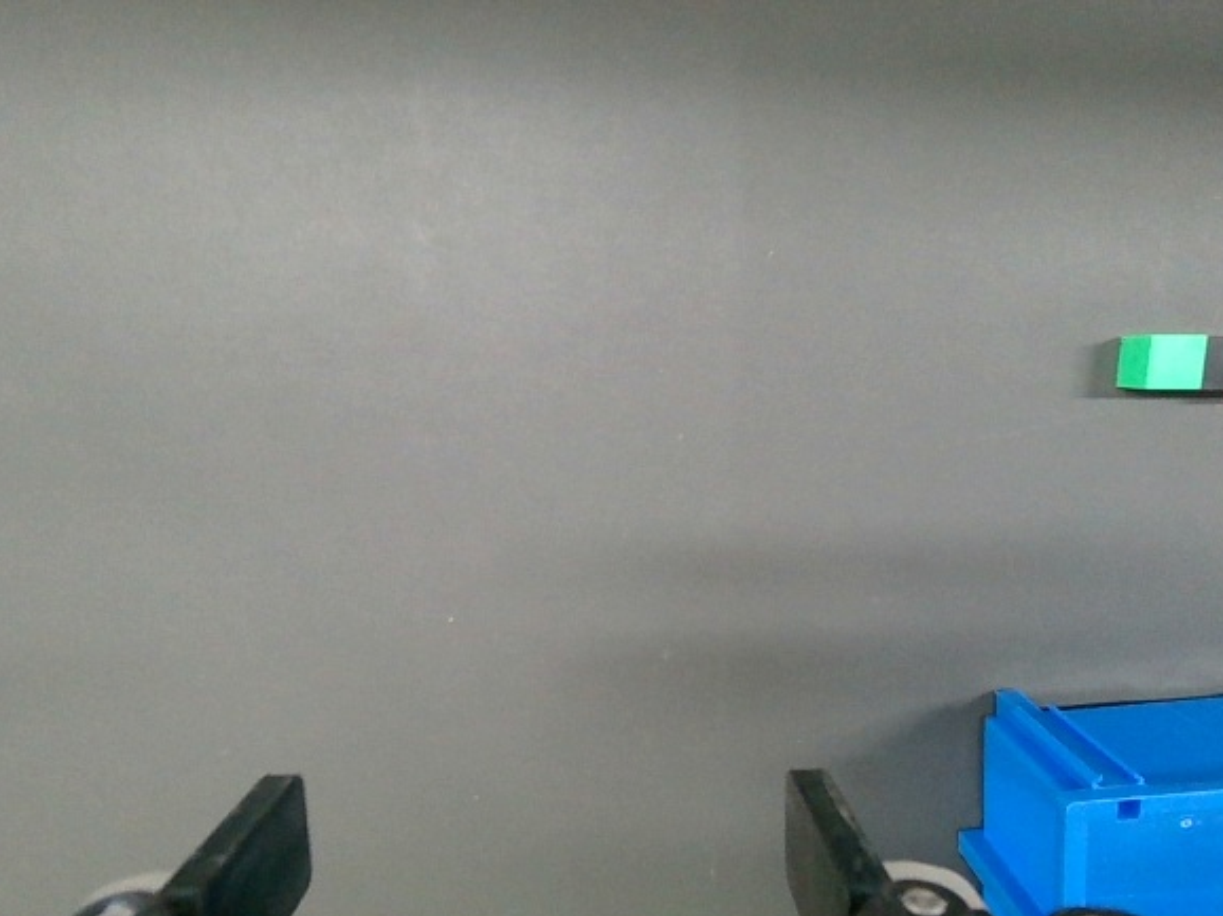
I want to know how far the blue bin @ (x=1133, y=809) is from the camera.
About 19.6 inches
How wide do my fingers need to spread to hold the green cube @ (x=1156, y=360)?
About 1.5 inches
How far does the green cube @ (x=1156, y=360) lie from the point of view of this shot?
About 21.6 inches
